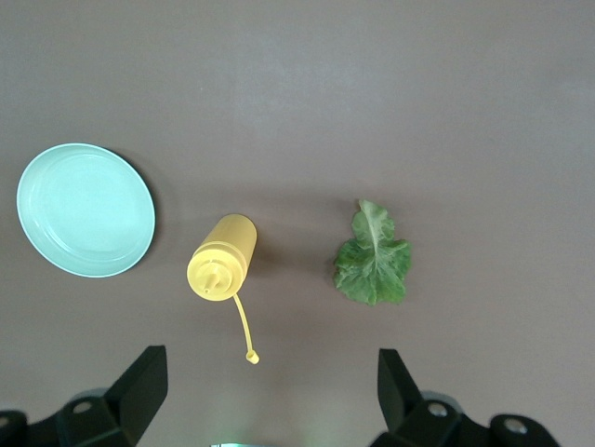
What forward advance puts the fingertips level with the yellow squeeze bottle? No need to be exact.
~217 mm
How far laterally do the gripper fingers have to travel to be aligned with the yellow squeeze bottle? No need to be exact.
left: 73 mm
